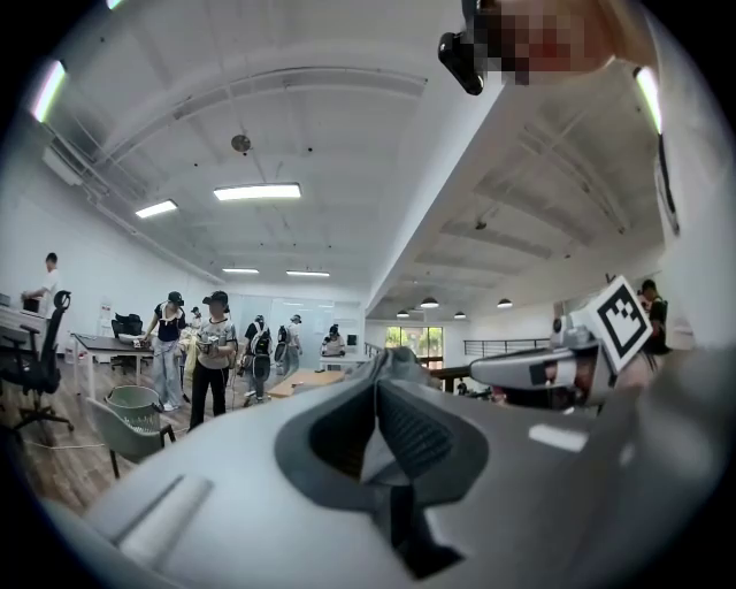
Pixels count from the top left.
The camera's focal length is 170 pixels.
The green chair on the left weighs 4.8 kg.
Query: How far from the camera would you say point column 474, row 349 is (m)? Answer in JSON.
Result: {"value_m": 6.77}
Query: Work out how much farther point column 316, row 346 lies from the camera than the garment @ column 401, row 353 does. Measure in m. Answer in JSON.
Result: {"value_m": 4.87}
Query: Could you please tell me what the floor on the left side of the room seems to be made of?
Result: It seems to be made of wood or wood-look planks.
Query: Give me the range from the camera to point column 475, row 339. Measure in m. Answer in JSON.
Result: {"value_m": 6.87}
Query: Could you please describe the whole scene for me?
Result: This is a wide fisheye view of a bright room with white walls and a high white ceiling, seen from above a grey gripper. Several people are standing around the room, some wearing dark headgear, with tables and chairs nearby. A black and white square marker is visible on the right, and a window with greenery outside is in the background.
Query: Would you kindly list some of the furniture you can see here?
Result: Office chair, green chair, tables
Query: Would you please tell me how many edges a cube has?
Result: A cube has twelve edges.
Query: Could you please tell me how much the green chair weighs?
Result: 4.8 kg
